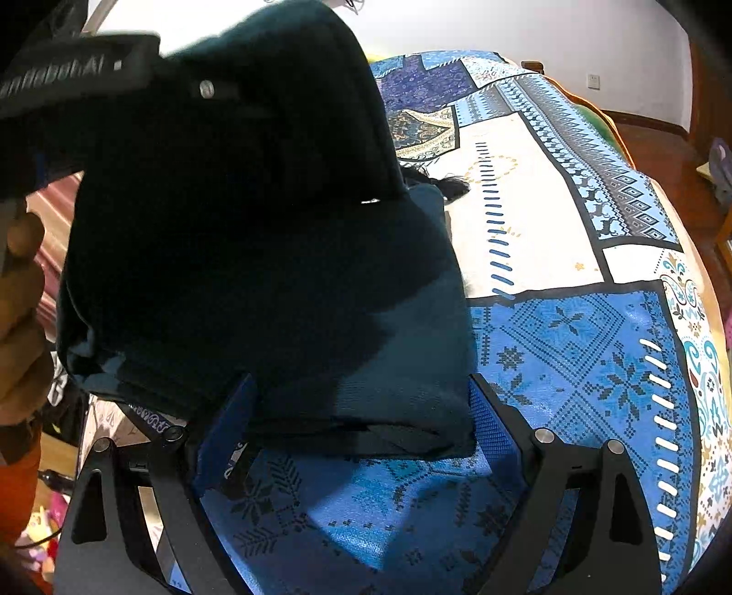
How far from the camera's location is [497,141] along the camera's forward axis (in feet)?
0.81

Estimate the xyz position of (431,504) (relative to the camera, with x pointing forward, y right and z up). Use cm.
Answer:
(8.2, 2.7, -7.3)

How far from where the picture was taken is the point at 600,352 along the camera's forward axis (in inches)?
3.76

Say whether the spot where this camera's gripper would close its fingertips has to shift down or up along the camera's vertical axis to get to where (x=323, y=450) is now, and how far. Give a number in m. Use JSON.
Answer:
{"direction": "down", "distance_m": 0.023}

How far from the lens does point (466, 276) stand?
0.17 metres

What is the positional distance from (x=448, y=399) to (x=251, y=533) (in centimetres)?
9.8

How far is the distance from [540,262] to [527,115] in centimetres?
26.6

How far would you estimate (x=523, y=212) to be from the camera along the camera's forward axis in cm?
16.9

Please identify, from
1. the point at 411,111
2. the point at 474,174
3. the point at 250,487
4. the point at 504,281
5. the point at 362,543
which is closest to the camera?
the point at 362,543

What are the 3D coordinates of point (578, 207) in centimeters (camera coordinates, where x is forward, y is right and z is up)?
(14.3, 15.3, 6.6)

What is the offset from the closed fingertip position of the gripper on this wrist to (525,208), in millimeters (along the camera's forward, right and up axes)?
(41, 119, 104)

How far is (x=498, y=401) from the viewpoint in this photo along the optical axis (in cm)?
8.5

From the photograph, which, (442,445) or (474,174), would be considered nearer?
(442,445)

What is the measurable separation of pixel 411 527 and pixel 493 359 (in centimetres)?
8.4

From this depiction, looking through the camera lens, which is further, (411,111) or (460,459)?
(411,111)

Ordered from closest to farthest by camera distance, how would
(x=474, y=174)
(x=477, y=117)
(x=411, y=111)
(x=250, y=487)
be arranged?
(x=250, y=487) < (x=474, y=174) < (x=477, y=117) < (x=411, y=111)

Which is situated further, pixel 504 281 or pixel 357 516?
pixel 504 281

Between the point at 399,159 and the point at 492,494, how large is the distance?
1.131ft

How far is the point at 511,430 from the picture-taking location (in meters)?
0.07

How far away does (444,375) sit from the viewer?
9.9 centimetres

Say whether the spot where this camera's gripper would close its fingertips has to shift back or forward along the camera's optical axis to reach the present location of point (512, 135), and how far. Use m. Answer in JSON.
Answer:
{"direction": "forward", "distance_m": 0.114}

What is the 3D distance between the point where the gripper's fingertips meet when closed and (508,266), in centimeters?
11.0

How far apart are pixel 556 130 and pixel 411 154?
19.0 cm

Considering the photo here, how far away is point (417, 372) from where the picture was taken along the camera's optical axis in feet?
0.32

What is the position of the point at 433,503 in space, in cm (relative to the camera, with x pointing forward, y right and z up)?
(8.2, 2.8, -7.3)

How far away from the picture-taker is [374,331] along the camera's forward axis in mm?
112

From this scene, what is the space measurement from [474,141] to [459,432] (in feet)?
1.04
